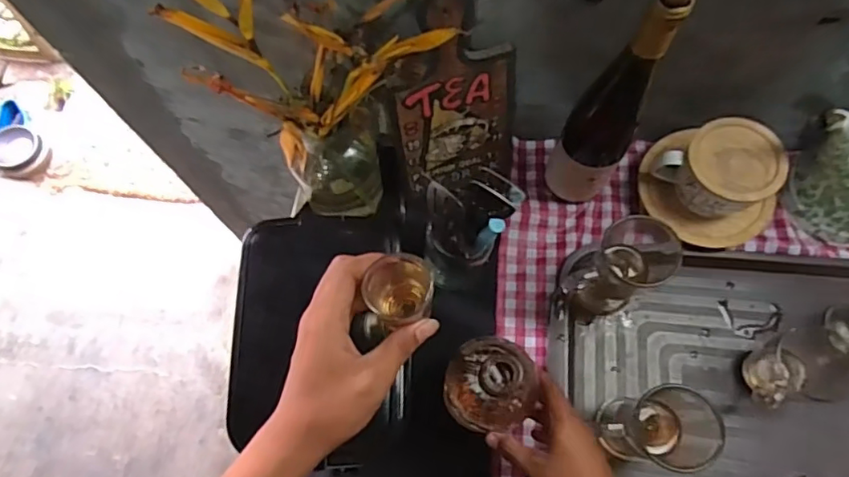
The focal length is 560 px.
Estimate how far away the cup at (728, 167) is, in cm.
63.1
